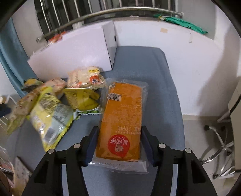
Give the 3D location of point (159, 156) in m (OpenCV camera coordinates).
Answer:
(0.034, 0.043, 0.062)

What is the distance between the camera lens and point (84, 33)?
140mm

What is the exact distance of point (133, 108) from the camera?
0.117 metres

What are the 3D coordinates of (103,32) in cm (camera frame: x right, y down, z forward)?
(-3.0, -14.9, 14.8)

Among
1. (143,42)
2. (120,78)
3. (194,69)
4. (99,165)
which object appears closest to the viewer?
(99,165)

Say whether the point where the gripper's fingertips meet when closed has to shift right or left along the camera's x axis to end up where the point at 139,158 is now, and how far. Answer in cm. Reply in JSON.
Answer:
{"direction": "right", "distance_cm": 2.2}

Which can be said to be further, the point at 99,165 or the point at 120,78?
the point at 120,78

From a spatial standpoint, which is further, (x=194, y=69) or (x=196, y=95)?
(x=196, y=95)

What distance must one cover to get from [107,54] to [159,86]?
0.130 m

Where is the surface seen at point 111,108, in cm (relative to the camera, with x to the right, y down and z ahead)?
(-0.9, 0.6, 11.4)

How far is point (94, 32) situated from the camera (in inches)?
5.53

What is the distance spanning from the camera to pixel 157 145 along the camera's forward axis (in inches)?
2.82

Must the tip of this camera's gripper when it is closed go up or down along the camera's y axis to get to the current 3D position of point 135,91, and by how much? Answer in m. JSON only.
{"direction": "up", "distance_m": 0.054}

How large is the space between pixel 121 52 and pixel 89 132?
0.249 meters

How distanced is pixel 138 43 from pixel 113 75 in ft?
0.791

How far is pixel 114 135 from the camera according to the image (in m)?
0.097

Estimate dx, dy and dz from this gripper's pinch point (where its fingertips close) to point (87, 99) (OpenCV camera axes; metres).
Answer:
(-0.048, -0.043, 0.005)

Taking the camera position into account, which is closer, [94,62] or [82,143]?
[82,143]

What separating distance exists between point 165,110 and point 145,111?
34mm

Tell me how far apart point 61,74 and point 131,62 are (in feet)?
0.680

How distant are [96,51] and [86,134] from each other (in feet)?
0.558

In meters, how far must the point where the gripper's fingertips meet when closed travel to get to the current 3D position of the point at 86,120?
0.055

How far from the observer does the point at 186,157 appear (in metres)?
0.050

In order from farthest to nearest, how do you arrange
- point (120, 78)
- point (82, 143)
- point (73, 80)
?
point (120, 78), point (73, 80), point (82, 143)

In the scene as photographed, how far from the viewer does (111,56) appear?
0.212m

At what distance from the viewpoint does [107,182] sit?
3.40 inches

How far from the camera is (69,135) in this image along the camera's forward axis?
5.04 inches
